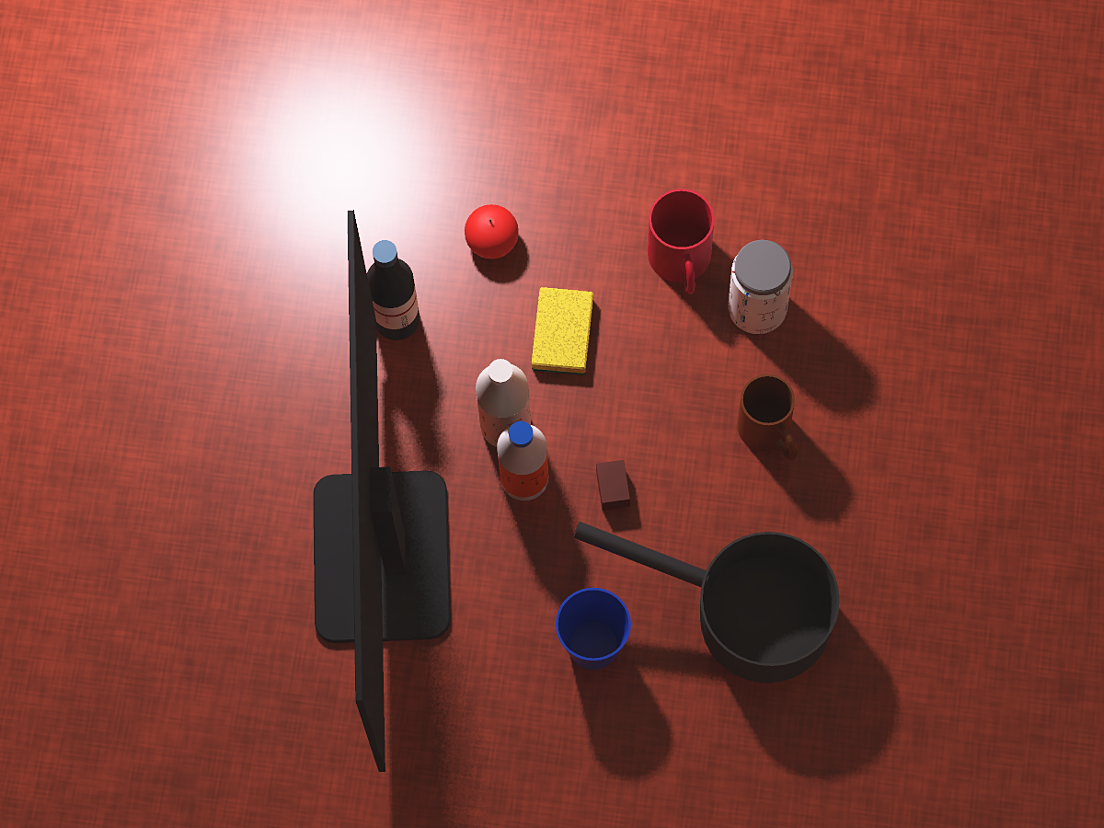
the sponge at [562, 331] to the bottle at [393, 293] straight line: 0.8 feet
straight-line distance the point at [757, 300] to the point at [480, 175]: 1.4 feet
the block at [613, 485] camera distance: 12.5 feet
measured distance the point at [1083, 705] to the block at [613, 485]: 2.1 feet
